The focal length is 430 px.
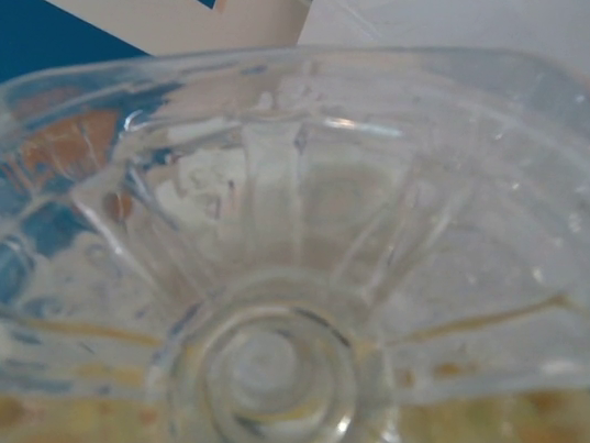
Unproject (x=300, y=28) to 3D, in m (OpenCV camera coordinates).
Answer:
(0.010, -0.344, 0.774)

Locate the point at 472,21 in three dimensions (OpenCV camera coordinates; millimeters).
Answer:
(180, -203, 442)

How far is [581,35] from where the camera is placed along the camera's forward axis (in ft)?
1.152

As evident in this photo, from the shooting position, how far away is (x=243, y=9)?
2.333ft

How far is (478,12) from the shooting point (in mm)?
438

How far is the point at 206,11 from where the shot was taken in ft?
2.225

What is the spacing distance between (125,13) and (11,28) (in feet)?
0.481

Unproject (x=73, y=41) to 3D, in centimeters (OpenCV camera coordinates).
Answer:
(-30.3, -24.6, 58.7)

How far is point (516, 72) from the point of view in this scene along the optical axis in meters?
0.370

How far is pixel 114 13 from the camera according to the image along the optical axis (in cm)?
60.8

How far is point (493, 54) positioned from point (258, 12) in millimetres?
454

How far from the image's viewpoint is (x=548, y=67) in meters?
0.361

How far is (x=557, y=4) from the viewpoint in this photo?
375mm

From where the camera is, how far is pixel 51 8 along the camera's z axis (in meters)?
0.565

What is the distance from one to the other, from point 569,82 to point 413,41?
7.74 inches
